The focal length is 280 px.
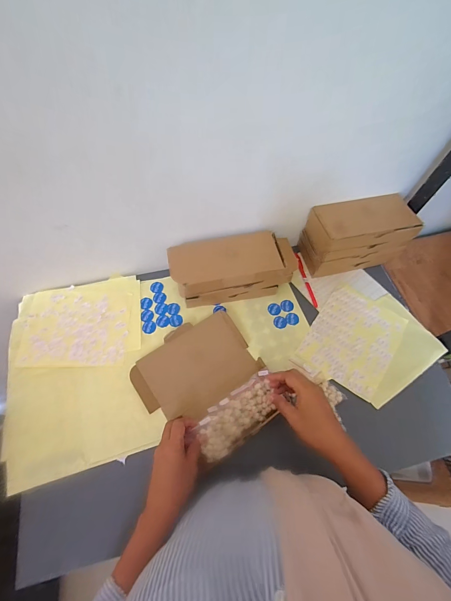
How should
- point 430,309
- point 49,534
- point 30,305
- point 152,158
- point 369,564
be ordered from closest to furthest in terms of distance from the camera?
point 369,564 → point 49,534 → point 30,305 → point 430,309 → point 152,158

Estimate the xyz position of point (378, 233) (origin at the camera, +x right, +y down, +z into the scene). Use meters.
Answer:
(0.295, -0.130, 0.542)

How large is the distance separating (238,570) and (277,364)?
0.36 m

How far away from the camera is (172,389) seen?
20.48 inches

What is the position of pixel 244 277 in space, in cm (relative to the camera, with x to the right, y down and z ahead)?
(3.6, -4.5, 53.7)

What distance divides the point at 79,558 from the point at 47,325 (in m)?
0.39

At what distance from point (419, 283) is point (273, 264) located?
0.41 m

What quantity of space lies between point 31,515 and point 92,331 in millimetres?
298

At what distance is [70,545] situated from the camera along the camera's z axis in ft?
1.44

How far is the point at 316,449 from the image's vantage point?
1.242 ft

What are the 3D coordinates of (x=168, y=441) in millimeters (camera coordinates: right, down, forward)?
(-83, 205, 408)

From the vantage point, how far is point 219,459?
0.45m

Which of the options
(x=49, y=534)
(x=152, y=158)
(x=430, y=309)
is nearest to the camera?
(x=49, y=534)

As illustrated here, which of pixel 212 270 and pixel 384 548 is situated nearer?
pixel 384 548

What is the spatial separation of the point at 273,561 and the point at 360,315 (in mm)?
485

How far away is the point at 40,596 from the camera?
0.87m

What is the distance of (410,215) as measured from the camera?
556 millimetres

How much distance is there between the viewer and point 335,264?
612 mm

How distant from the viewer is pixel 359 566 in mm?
198

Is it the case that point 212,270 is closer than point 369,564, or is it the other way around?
point 369,564

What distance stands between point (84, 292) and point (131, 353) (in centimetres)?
17.4

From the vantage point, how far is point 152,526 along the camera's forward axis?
0.35 meters

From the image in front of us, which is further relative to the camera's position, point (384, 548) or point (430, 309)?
point (430, 309)
